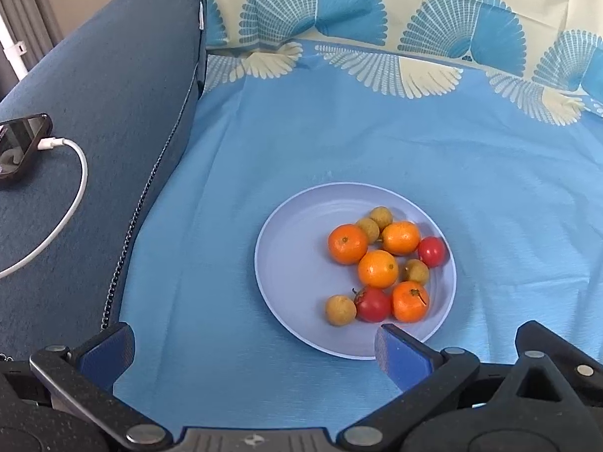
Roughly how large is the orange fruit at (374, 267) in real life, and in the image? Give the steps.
True size ≈ 3.8 cm
Edges: (358, 265), (399, 272)
Apparent size = √((399 − 358)² + (272 − 265)²) = 42 px
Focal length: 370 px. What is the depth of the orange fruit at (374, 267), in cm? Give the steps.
Depth = focal length × true size / apparent size = 370 × 3.8 / 42 = 33.5 cm
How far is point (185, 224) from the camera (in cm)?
38.3
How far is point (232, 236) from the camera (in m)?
0.379
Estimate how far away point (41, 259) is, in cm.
23.3
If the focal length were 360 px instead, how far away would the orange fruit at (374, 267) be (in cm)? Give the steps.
Depth = focal length × true size / apparent size = 360 × 3.8 / 42 = 32.6 cm
